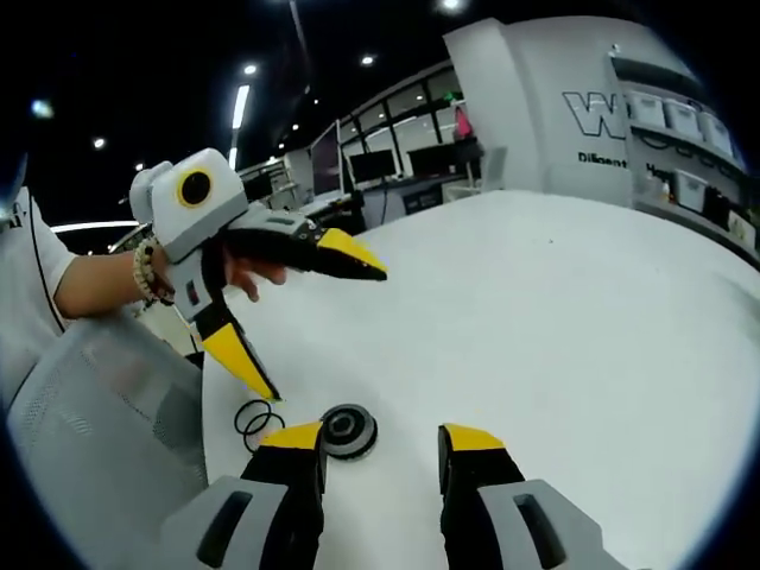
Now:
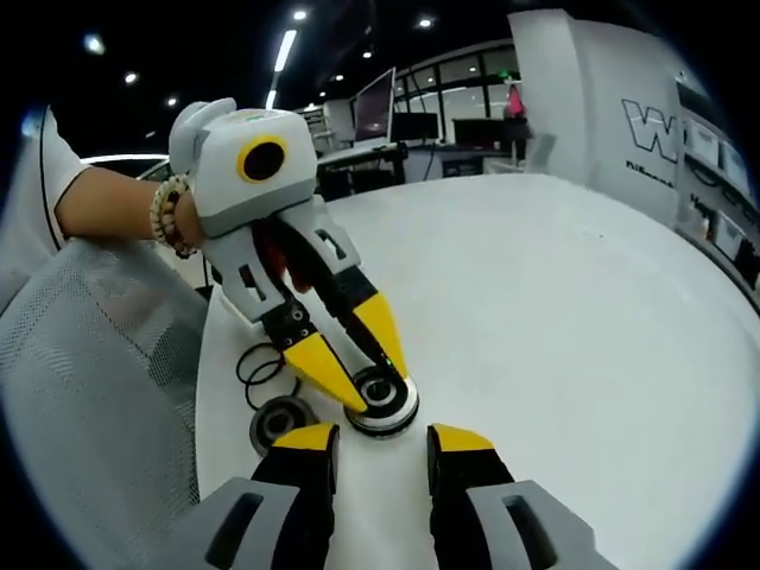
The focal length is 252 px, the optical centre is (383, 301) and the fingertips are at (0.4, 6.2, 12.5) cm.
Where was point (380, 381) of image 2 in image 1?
[343, 416]
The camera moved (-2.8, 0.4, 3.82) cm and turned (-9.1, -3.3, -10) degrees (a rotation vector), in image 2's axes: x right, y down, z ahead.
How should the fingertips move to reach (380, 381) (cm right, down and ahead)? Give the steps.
Same point in image 1: (343, 416)
Lens distortion: too large to triangulate
Depth by eye ≈ 13.5 cm
Right of the camera ≈ -0.1 cm
Down from the camera ≈ 4.5 cm
Offset = (right, down, depth) − fingertips = (-0.1, 4.5, 13.5) − (0.4, 6.2, 12.5) = (-0.5, -1.7, 1.0) cm
If I closed now, would that point be between the fingertips? maybe
